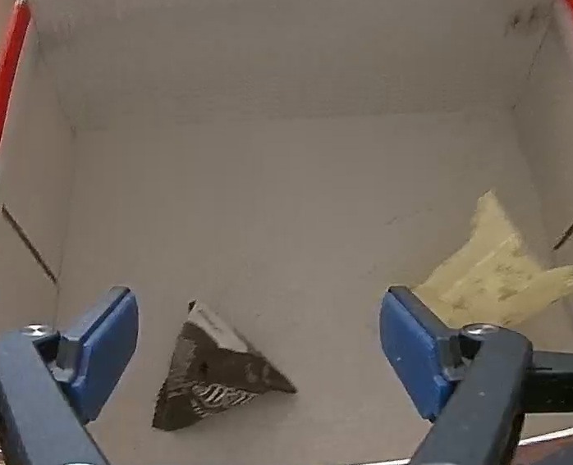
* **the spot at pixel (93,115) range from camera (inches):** 13
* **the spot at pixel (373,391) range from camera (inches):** 11
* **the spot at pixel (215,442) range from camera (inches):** 11
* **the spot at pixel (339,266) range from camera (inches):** 12
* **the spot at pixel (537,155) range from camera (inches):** 13
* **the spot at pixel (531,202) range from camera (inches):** 13
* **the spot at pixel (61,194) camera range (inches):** 12
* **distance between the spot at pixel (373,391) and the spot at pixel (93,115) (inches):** 8
